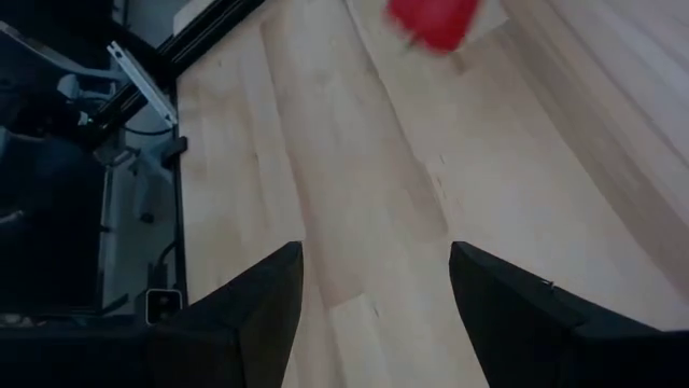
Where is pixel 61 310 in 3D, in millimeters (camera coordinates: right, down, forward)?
(-1587, 636, 1925)

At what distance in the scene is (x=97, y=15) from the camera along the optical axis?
51.7cm

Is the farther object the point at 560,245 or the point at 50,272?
the point at 50,272

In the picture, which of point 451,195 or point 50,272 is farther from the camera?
point 50,272

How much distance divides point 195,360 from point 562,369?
0.196 feet

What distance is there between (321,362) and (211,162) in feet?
1.059

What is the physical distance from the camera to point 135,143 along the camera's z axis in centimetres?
198.4

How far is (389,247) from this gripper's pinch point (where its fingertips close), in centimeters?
22.0

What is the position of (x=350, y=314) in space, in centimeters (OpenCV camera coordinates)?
(0.3, 10.9, 32.5)

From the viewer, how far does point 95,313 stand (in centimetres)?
203.2

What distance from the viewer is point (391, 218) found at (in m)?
0.333

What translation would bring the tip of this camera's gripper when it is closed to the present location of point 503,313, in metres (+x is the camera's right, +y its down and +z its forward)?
(0.024, 0.008, -0.031)

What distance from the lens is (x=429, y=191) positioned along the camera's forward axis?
0.322 metres

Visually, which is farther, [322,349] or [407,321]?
[322,349]

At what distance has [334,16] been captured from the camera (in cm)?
46.3

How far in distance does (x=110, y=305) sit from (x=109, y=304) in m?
0.018

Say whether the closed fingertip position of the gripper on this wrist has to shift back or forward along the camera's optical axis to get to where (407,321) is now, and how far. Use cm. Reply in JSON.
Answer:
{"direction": "forward", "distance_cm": 18.7}

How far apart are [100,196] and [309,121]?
252.0 centimetres

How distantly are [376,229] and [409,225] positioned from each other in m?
0.034

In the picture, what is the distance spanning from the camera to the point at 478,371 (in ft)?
0.848

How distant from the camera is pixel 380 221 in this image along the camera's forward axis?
1.108 feet

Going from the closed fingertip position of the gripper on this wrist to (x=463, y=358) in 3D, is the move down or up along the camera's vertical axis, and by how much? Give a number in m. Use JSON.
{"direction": "down", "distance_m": 0.105}

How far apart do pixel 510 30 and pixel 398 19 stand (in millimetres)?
131

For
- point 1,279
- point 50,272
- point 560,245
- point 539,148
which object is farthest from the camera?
point 50,272

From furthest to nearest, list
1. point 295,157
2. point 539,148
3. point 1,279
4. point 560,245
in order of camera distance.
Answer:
point 1,279, point 295,157, point 539,148, point 560,245

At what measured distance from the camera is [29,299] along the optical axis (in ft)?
6.007

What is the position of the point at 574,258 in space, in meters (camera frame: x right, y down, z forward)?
(0.163, 0.044, 0.249)
